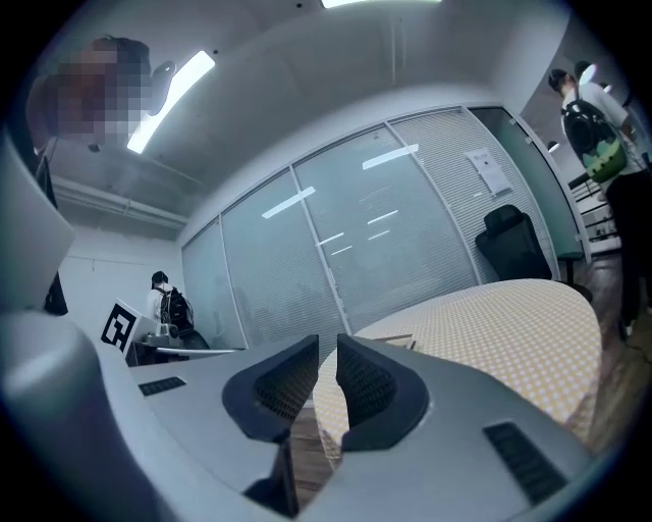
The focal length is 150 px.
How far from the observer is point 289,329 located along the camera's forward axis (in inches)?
49.94

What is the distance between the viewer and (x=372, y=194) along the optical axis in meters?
1.191

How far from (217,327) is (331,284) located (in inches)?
59.11

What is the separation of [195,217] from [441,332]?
293.4cm

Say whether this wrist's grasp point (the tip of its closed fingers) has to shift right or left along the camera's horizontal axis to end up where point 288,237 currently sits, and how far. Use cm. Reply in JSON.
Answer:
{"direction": "left", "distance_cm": 34.3}

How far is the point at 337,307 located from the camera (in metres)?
1.179

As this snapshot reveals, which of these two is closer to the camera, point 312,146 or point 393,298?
point 393,298

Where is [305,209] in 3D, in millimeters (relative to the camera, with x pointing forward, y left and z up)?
(1342, 201, 459)

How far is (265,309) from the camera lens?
1356 mm

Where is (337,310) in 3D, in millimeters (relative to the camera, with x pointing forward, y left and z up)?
(1175, -80, -391)

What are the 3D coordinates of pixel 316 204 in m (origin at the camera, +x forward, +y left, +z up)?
(1.322, 0.099, 0.499)

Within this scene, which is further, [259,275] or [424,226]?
[259,275]

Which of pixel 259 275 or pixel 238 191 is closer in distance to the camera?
pixel 259 275

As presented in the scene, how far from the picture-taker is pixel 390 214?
3.725 ft

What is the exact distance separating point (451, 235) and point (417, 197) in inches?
15.76

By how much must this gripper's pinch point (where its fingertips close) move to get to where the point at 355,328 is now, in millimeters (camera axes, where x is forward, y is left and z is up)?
(1019, -219, -473)

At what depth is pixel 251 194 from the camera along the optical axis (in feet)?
5.144

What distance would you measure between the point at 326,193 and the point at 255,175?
0.955 meters

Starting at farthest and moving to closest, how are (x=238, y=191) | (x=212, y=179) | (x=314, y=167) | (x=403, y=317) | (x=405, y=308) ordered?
(x=212, y=179), (x=238, y=191), (x=314, y=167), (x=405, y=308), (x=403, y=317)

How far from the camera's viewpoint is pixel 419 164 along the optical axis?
3.572ft

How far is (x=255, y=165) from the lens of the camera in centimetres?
159.0

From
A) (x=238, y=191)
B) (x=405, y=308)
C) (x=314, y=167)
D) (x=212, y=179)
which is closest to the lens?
(x=405, y=308)

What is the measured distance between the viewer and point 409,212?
109.6cm

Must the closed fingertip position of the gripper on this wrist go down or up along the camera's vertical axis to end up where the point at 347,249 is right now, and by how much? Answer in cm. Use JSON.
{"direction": "up", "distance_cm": 14.2}

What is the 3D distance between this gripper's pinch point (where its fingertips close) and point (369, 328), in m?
0.882

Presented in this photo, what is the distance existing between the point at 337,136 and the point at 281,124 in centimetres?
85.2

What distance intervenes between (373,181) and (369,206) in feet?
0.762
